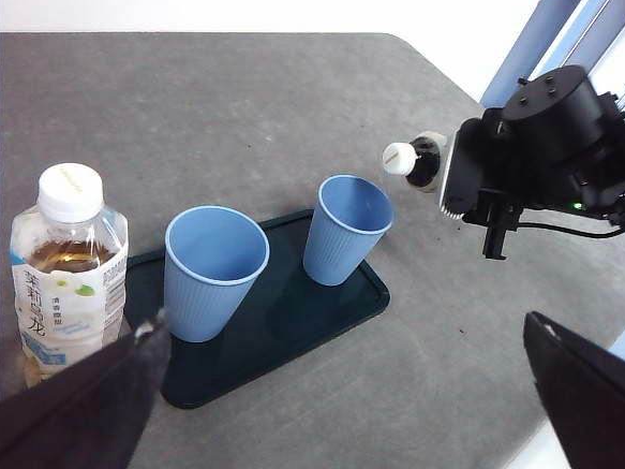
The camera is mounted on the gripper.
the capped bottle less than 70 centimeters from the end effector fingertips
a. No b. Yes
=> b
